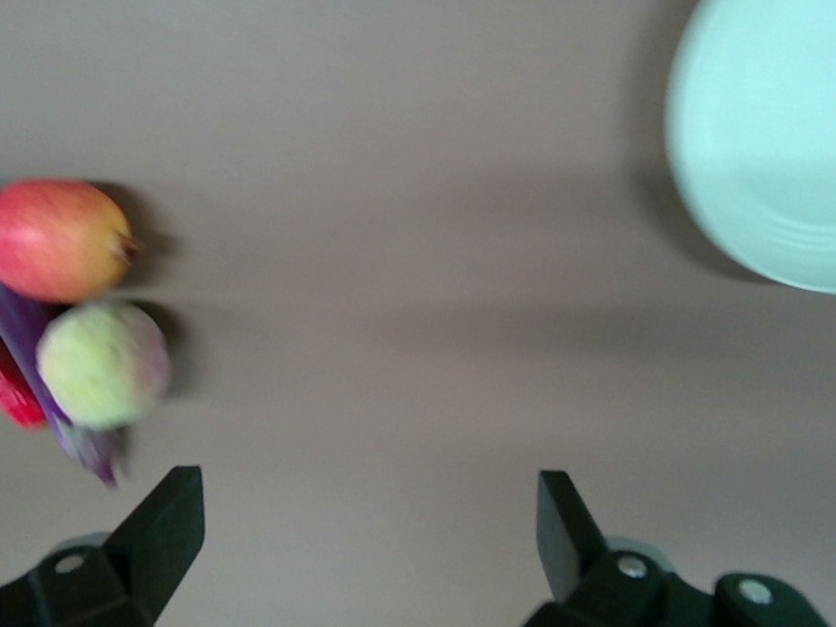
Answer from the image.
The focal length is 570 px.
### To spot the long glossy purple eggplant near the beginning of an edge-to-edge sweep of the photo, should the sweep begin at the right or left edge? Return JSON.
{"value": "left"}

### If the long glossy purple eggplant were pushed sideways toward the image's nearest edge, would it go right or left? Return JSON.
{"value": "left"}

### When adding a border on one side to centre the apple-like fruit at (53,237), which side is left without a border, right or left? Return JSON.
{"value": "right"}

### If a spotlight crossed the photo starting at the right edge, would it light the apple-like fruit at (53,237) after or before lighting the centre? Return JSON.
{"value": "after"}

